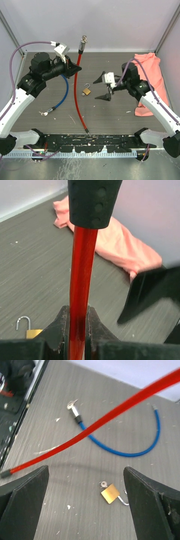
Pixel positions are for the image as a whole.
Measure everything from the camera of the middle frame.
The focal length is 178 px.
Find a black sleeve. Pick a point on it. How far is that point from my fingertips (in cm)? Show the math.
Where the fingertips would meet: pixel (76, 309), depth ≈ 14.9 cm
Black sleeve: pixel (93, 202), depth ≈ 7.4 cm
Ahead = object depth − fingertip depth = 7.4 − 14.9 = -7.5 cm
Right of the fingertips ≈ 0.8 cm
Down from the fingertips ≈ -5.4 cm
Straight-line distance = √(ahead² + right² + down²) = √((-7.5)² + 0.8² + (-5.4)²) = 9.3 cm
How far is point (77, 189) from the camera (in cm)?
7.3
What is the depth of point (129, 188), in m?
0.704
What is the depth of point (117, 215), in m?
0.808
